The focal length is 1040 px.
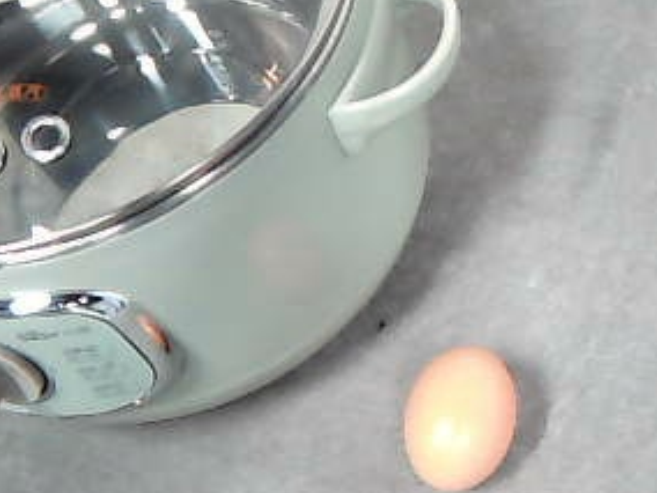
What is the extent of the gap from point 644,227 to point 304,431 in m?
0.172

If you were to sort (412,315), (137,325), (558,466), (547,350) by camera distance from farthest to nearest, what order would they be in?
(412,315), (547,350), (558,466), (137,325)

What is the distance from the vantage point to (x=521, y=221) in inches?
18.43

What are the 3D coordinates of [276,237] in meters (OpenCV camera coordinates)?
(-0.018, -0.003, 0.378)

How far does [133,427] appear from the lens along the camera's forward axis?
18.14 inches

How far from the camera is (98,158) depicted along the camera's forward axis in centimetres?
52.1

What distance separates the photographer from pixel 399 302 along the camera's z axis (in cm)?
46.2

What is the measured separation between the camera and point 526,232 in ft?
1.523

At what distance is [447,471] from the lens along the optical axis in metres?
0.379

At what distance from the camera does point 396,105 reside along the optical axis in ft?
1.211

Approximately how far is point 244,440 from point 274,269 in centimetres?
9.4

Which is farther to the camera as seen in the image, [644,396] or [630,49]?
[630,49]

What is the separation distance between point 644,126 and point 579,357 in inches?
4.90

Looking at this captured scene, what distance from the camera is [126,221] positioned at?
1.125ft

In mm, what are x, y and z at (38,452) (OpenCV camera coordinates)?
(-126, 90, 466)

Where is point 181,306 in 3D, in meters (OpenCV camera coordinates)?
(-0.051, 0.021, 0.375)

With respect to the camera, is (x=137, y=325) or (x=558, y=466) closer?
(x=137, y=325)

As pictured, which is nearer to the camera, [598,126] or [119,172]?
[598,126]

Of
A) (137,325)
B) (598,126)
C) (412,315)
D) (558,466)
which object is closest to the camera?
(137,325)

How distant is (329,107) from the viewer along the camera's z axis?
37.1cm

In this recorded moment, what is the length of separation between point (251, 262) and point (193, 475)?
0.114 metres

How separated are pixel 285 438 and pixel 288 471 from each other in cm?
1.5

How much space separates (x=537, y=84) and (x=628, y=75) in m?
0.043
